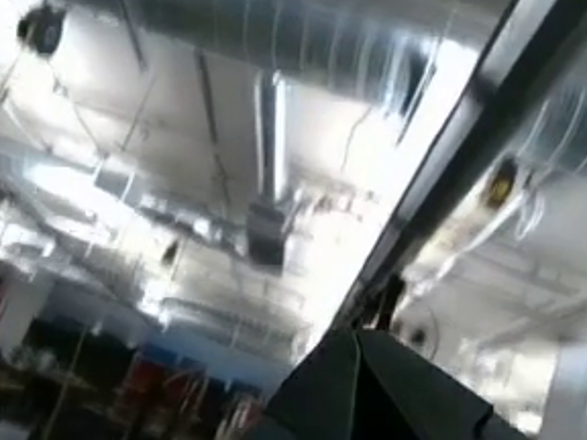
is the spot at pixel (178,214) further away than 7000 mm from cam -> no
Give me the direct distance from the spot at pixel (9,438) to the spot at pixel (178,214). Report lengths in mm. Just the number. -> 2205
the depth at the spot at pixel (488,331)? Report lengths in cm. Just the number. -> 462
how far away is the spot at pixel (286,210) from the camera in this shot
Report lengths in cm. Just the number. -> 428
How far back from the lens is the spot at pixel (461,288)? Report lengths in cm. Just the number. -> 426
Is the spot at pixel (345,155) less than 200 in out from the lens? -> yes
